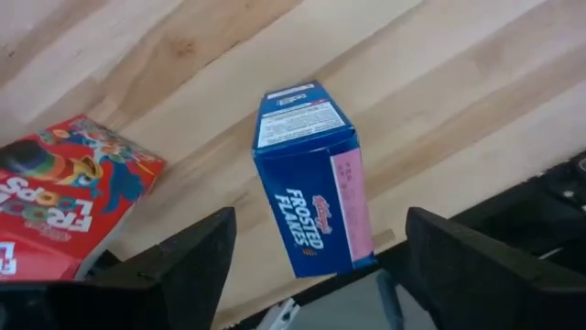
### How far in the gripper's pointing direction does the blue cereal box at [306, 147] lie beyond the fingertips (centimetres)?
1.5 centimetres.

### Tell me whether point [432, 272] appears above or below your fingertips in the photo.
Below.

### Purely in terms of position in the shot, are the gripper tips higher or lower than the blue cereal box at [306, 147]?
Lower.

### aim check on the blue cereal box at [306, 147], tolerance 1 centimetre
Nope.

